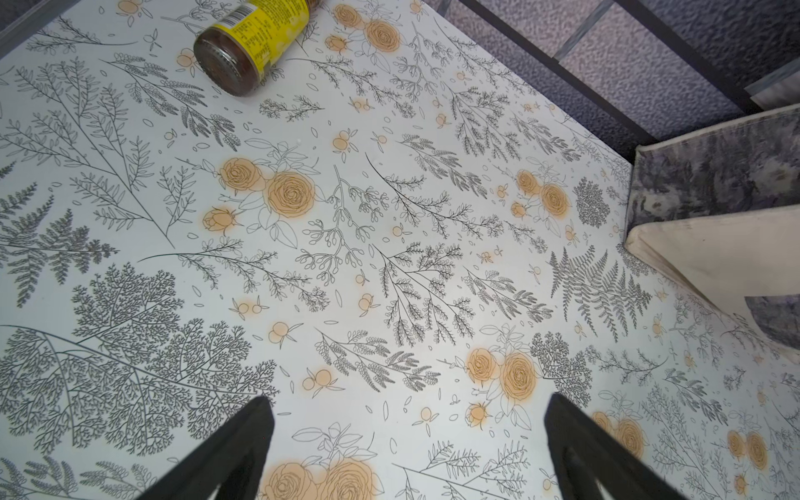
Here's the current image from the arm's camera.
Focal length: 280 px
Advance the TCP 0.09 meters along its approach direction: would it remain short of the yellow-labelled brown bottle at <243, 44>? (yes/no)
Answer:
yes
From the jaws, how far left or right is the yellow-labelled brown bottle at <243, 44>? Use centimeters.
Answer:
left: 12.0 centimeters
